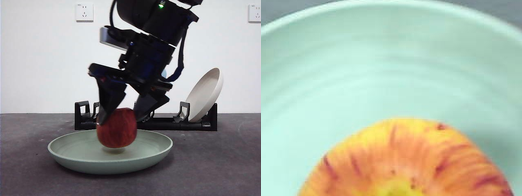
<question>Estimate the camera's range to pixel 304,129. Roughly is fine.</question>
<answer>roughly 20 cm</answer>
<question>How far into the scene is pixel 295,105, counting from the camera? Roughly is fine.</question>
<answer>roughly 20 cm</answer>
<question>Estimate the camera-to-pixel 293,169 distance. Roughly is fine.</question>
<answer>roughly 19 cm</answer>
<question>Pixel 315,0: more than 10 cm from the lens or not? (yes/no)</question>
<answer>yes</answer>
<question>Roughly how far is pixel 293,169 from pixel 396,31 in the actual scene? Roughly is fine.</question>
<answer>roughly 8 cm</answer>
